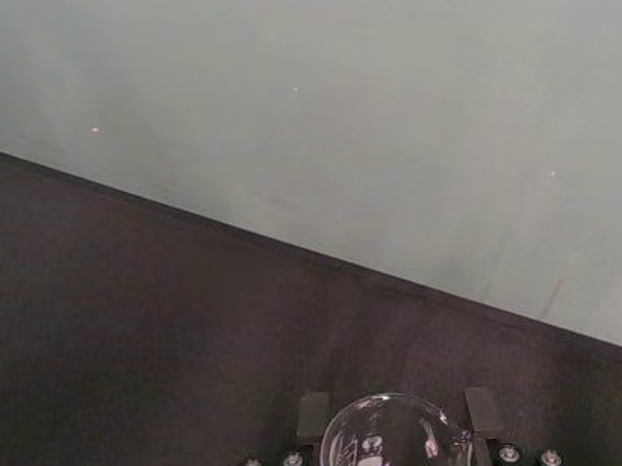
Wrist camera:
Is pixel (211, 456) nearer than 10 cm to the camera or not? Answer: No
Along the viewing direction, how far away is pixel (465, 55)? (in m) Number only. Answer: 0.582
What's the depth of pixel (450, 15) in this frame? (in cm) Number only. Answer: 56.1
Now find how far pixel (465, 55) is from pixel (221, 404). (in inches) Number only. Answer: 18.3
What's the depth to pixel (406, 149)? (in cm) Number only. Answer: 69.0
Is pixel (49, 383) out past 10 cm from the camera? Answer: Yes
